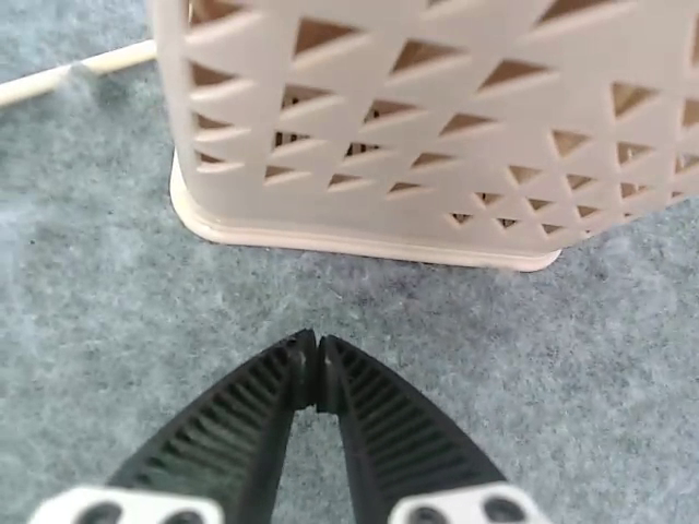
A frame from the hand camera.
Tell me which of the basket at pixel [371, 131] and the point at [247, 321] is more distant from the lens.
point at [247, 321]
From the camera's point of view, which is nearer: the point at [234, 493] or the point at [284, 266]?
point at [234, 493]
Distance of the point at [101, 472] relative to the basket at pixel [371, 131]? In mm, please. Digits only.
114
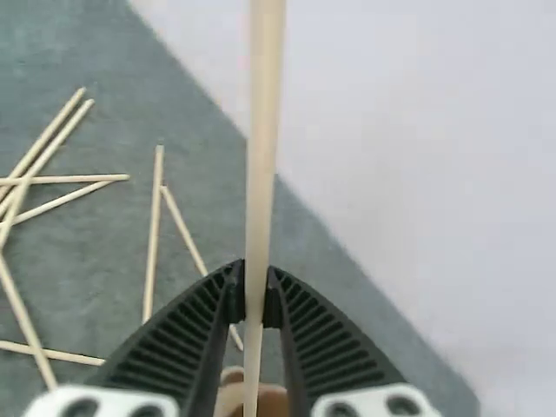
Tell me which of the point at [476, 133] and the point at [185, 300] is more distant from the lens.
point at [476, 133]
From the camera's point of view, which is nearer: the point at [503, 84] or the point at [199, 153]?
point at [503, 84]
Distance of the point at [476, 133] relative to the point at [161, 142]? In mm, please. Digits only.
349
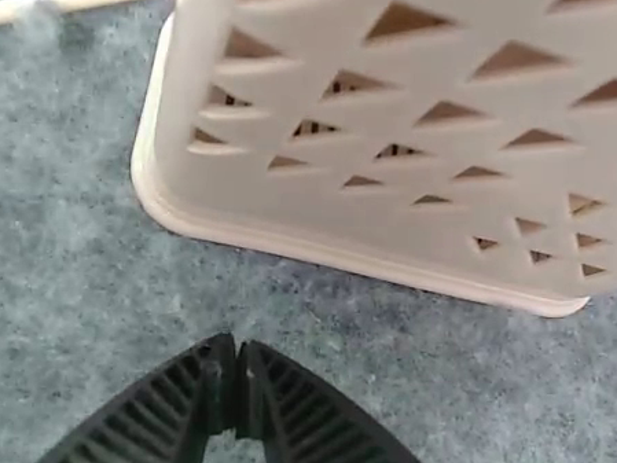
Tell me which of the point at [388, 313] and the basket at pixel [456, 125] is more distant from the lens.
point at [388, 313]
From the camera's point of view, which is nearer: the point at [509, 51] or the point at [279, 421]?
point at [509, 51]
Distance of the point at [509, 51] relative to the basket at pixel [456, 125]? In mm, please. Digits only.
17
